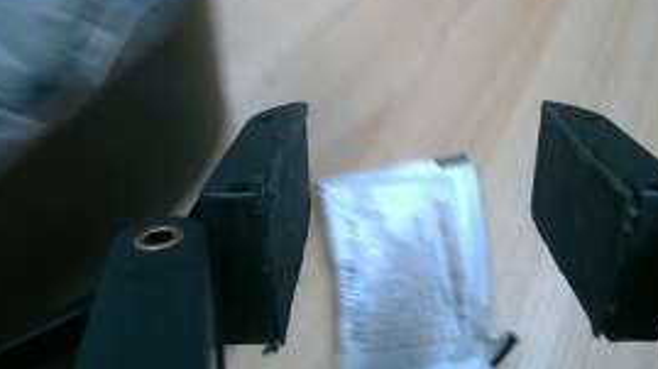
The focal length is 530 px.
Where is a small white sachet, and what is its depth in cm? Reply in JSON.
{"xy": [419, 343], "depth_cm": 13.9}
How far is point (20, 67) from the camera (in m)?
0.11
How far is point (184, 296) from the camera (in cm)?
6.2
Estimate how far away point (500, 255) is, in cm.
15.8
